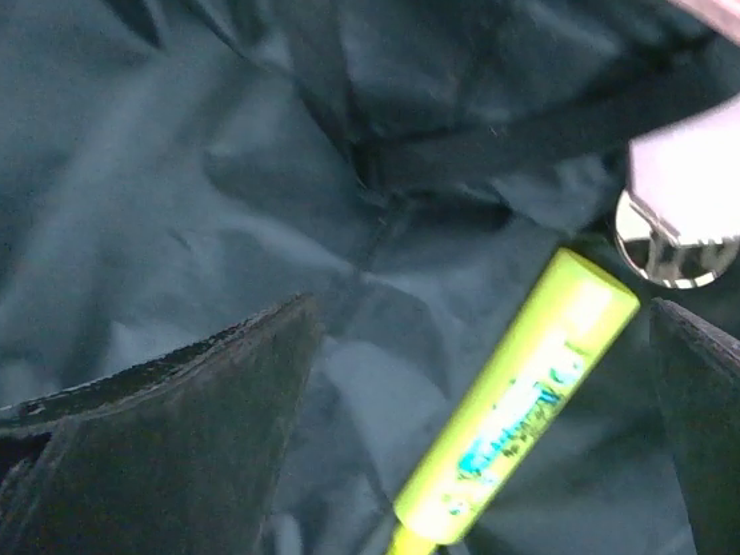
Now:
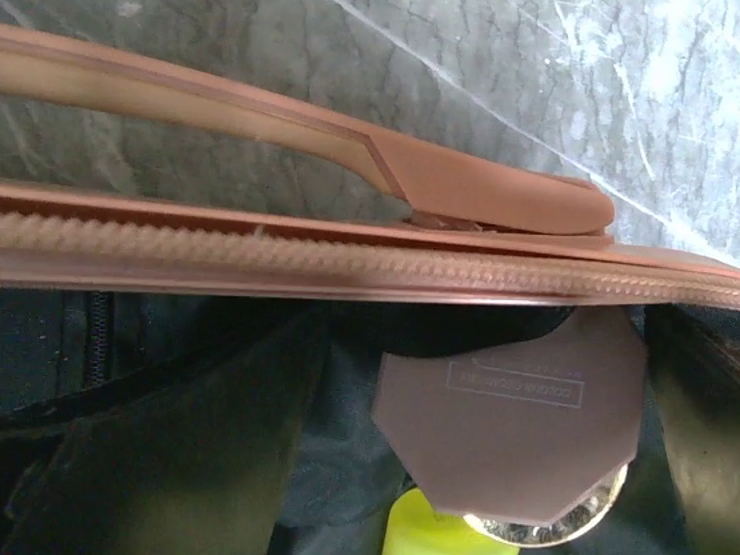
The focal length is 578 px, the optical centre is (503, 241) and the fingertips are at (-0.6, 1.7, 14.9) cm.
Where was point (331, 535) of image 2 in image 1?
[524, 227]
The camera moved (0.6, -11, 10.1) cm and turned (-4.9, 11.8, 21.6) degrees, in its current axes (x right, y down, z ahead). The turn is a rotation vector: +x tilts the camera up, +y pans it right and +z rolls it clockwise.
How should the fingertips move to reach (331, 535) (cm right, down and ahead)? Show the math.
Match in image 1: (524, 227)
Lens distortion: small
Corrected for the turn = (524, 227) rotated by (4.9, -11.8, -21.6) degrees = (390, 193)
Disparity in y = 193 − 535 = -342 px
Pixels from centre = 193 − 241 = -48 px
Depth = (focal length × move down − pixels from centre × move ahead) ÷ disparity = (578 × (-11) − (-48) × 10.1) ÷ (-342) = (-6358 − (-484.8)) ÷ (-342) = -5873.2 ÷ (-342) = 17.2 cm
Right of the camera ≈ -5.2 cm
Down from the camera ≈ 8.9 cm
Offset = (right, down, depth) − fingertips = (-5.2, 8.9, 17.2) − (-0.6, 1.7, 14.9) = (-4.6, 7.2, 2.3) cm
Between the fingers? no
